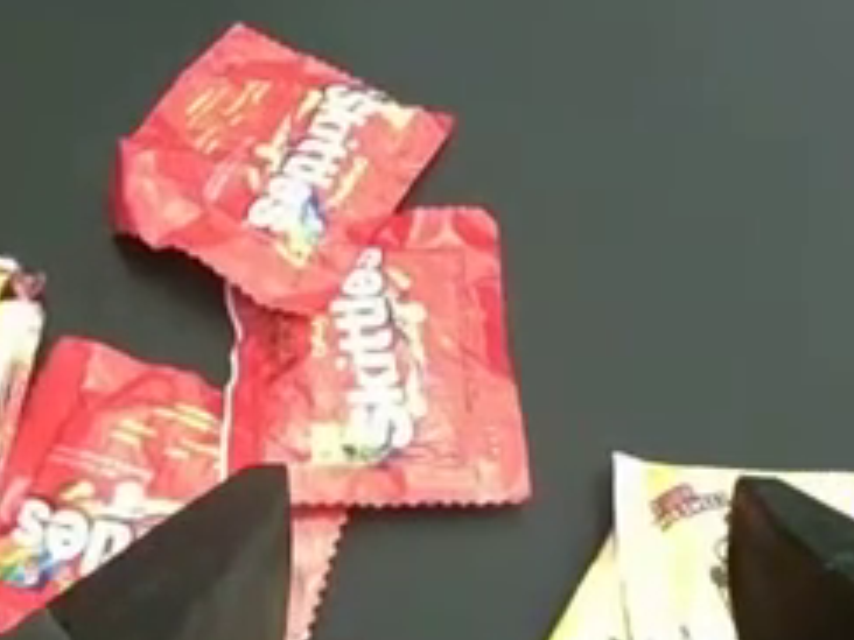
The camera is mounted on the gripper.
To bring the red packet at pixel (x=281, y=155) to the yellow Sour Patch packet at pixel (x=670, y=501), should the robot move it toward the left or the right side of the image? Right.
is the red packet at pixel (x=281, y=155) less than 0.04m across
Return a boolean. False
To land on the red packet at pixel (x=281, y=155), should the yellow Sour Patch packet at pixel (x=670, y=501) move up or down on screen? Up.
